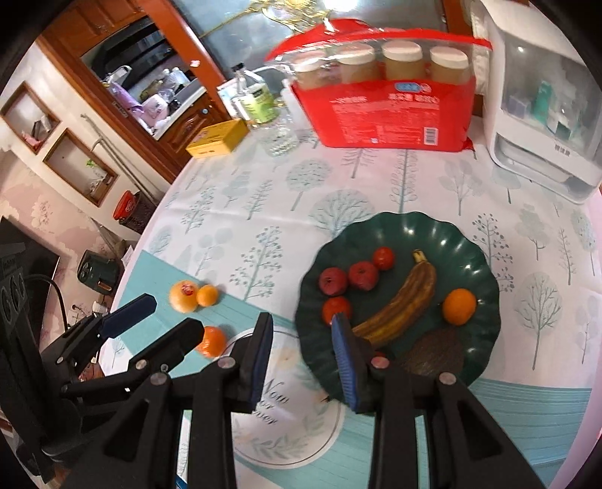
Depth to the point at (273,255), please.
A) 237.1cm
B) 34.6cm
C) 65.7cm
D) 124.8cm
B)
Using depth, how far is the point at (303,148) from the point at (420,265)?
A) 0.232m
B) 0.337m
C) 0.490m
B)
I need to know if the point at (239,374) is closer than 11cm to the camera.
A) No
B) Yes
B)
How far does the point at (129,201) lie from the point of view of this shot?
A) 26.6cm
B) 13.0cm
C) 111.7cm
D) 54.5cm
C)
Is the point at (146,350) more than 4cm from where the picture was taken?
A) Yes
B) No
A)
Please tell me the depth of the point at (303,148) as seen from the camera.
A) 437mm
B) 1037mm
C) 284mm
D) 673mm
A)
